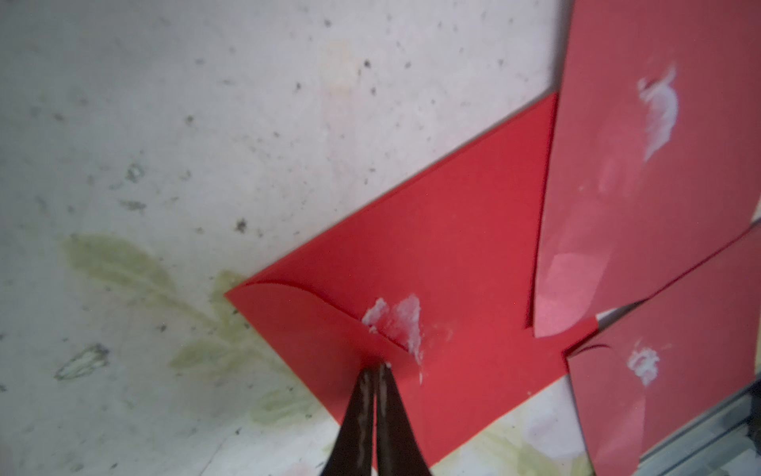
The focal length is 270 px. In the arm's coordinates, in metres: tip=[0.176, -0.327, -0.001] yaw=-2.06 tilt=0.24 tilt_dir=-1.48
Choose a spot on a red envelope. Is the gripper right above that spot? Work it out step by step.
Red envelope: at (434, 250)
Spot straight below the gripper: (375, 382)
Error right in the image ≈ 0.018 m
Error up in the image ≈ 0.047 m
Image right, in the arm's axes = (cos(yaw), sin(yaw)) = (cos(-2.06), sin(-2.06)) = (-0.470, -0.883)
Image up, in the arm's axes = (-sin(yaw), cos(yaw)) = (0.883, -0.470)
Move = error right × image right + error up × image up = 0.018 × (-0.470, -0.883) + 0.047 × (0.883, -0.470) = (0.033, -0.038) m
New position = tip + move = (0.176, -0.327) + (0.033, -0.038) = (0.209, -0.365) m
Distance to move = √(0.033² + (-0.038)²) = 0.050 m
Lined up (within 0.02 m)? 0.050 ≥ 0.02, so no
